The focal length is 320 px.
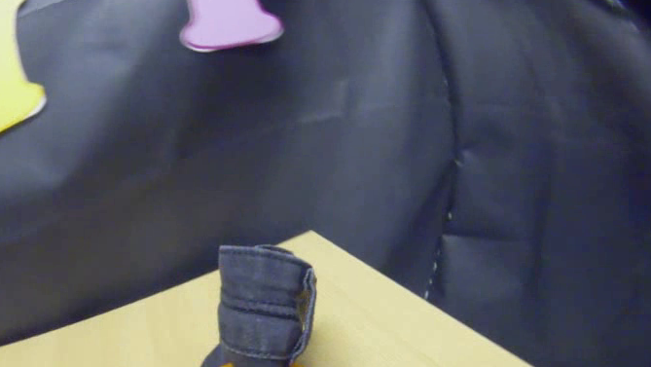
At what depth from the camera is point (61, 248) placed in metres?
0.320

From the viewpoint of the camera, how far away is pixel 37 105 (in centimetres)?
26.4

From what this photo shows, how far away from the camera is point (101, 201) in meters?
0.346

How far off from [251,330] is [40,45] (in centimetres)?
46.7

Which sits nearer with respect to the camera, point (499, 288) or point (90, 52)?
point (90, 52)

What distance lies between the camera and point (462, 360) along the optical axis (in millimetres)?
220

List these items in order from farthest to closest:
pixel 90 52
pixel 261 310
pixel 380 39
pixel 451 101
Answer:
pixel 451 101
pixel 380 39
pixel 90 52
pixel 261 310

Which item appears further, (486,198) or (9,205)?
(486,198)

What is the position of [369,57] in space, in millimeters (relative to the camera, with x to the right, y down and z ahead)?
(96, -279, 565)

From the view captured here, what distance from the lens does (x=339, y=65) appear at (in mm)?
536

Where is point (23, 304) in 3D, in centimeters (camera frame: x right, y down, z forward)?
(-47.4, 19.8, 28.3)

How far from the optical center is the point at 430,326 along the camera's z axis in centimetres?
27.4

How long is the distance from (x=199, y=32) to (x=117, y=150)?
0.221 metres

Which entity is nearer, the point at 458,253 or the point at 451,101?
the point at 451,101

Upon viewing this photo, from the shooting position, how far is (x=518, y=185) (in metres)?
0.688

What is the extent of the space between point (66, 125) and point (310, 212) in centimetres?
43.3

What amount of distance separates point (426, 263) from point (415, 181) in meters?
0.297

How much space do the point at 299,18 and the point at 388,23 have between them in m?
0.204

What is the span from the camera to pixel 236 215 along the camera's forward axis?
482 millimetres

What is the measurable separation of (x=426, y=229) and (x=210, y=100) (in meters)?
0.596

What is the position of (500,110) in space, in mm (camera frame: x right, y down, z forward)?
(439, -220, 668)

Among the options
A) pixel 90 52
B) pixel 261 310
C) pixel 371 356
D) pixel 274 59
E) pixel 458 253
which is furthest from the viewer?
pixel 458 253

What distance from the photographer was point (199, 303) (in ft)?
1.199
